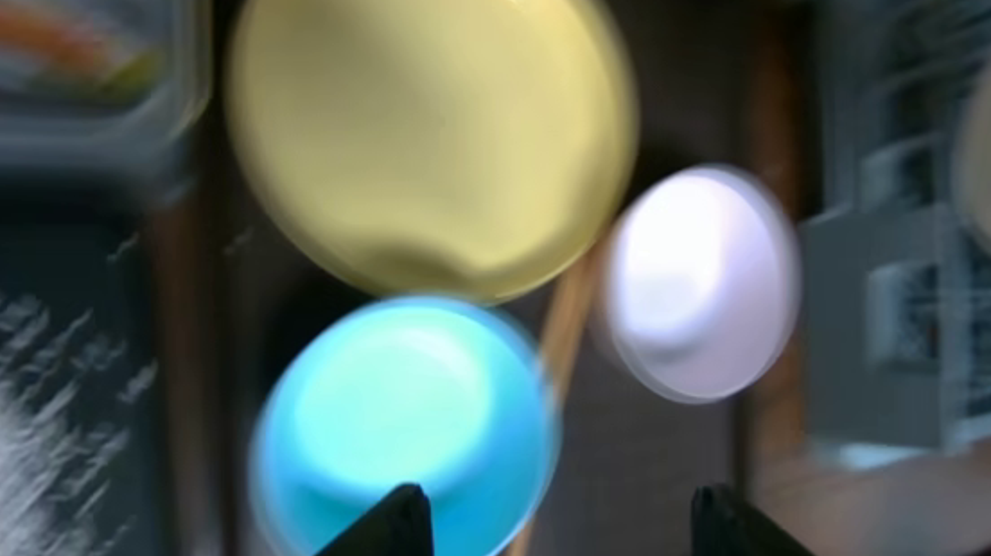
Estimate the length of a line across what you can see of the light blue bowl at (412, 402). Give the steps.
Physical size ≈ 12.1 cm
Edge pixels: (262, 415), (554, 464)
Size in pixels = √((554 − 262)² + (464 − 415)²) = 296 px
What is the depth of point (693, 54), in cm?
36.0
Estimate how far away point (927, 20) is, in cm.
32.3
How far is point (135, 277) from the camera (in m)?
0.232
